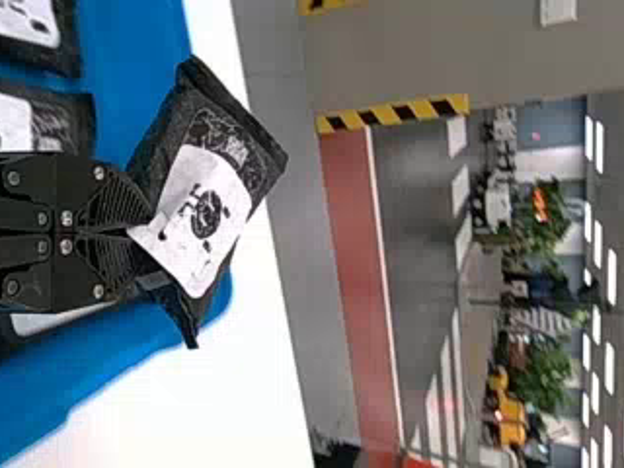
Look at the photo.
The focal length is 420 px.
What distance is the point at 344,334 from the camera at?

It's about 2724 mm away.

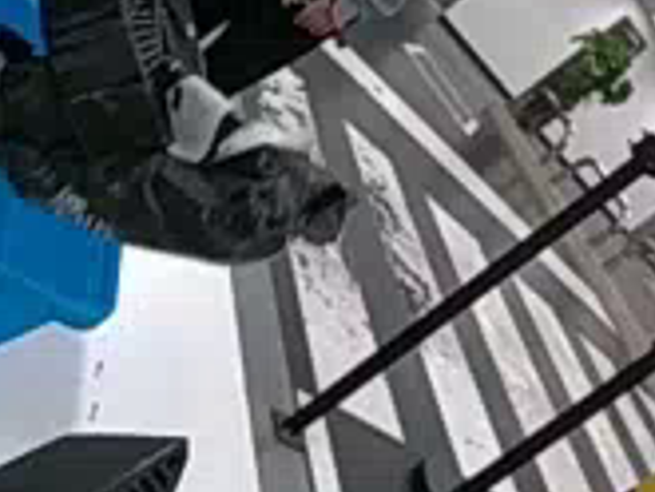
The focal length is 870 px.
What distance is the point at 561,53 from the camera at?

It's about 7213 mm away.

